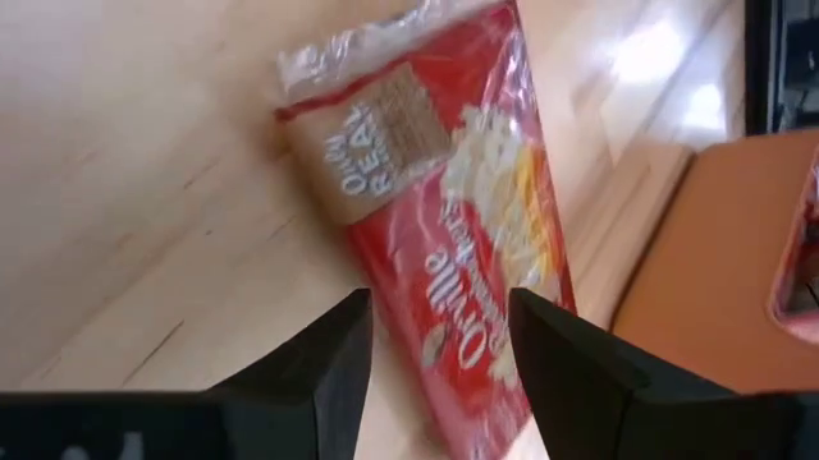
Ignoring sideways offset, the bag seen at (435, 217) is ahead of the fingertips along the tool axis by 21 mm.
